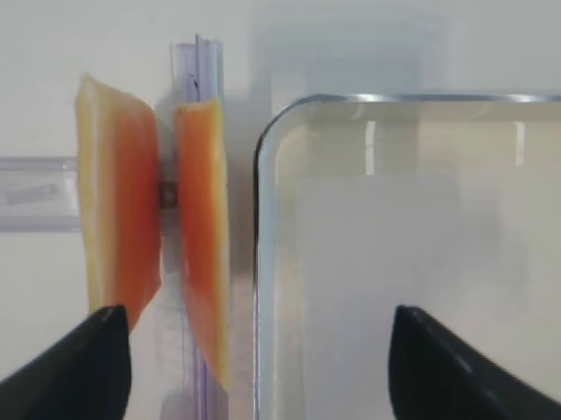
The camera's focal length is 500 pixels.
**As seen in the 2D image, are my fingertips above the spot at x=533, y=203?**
No.

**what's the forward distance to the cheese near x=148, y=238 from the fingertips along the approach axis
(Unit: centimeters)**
8.1 cm.

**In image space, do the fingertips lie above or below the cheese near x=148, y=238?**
Below.

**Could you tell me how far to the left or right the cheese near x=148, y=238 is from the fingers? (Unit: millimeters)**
Left by 44 mm.

